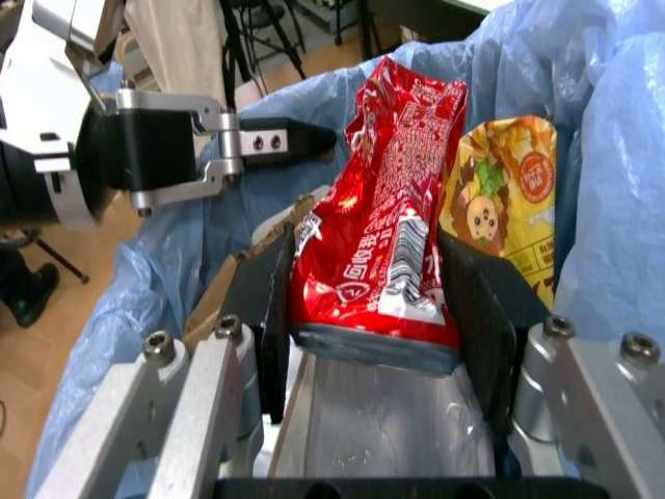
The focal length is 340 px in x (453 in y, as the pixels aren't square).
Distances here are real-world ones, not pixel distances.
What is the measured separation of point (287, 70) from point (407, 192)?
2.364 metres

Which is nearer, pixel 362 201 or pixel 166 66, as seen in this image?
pixel 362 201

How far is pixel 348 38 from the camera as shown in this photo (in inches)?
94.78

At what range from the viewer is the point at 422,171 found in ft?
0.460

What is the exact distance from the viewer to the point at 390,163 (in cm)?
14.7

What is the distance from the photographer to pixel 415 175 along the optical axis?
0.140 meters

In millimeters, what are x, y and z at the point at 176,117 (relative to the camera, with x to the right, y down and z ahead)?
(-94, -60, 203)

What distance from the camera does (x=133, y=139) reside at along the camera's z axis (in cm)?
18.8

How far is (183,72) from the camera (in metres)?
0.902

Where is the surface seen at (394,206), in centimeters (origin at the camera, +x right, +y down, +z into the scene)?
(2.5, -1.3, 13.4)

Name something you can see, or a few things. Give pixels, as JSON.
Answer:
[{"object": "wrapper", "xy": [387, 251]}, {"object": "yellow snack pack", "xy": [501, 187]}]

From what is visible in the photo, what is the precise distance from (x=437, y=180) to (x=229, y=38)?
3.655 ft

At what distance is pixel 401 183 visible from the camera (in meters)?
0.140

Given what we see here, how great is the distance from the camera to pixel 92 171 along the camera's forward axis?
0.657 ft
